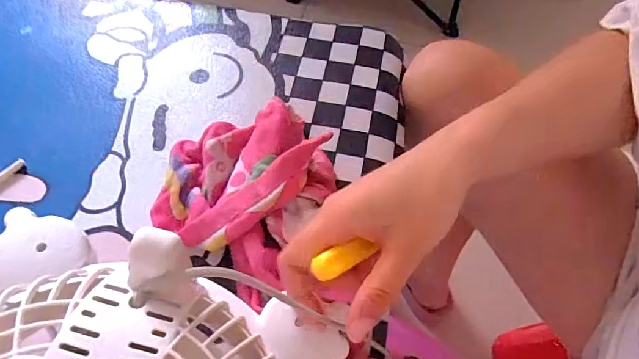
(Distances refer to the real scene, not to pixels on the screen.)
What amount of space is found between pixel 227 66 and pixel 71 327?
32.1 cm

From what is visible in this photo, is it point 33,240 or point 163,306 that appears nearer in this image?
point 163,306

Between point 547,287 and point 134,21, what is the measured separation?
20.95 inches

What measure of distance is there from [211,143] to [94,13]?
0.798 ft

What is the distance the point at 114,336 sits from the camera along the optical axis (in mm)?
178

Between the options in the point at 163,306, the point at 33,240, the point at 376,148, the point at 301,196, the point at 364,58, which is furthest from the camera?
the point at 364,58

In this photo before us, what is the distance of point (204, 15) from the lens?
47.7 centimetres

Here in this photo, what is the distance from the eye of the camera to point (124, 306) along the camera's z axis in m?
0.191

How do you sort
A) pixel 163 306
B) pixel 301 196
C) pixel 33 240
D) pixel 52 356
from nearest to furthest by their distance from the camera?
pixel 52 356 < pixel 163 306 < pixel 33 240 < pixel 301 196

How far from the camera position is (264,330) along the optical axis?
269mm

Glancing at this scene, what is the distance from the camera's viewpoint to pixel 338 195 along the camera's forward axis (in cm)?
27.2

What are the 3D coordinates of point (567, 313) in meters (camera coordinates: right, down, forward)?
(0.269, 0.145, 0.470)

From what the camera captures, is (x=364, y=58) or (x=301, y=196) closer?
(x=301, y=196)

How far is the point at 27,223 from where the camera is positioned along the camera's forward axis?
0.268 metres

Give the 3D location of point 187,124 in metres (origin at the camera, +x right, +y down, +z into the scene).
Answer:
(-0.120, -0.050, 0.397)

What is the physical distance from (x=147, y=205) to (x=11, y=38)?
10.18 inches

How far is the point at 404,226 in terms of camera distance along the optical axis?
249mm

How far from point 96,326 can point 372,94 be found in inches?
12.90

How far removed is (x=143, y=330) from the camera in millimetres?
184

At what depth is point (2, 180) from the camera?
360 mm

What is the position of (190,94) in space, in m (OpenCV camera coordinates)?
(-0.126, -0.083, 0.422)

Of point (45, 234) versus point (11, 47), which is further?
point (11, 47)

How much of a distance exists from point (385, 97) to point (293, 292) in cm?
24.7
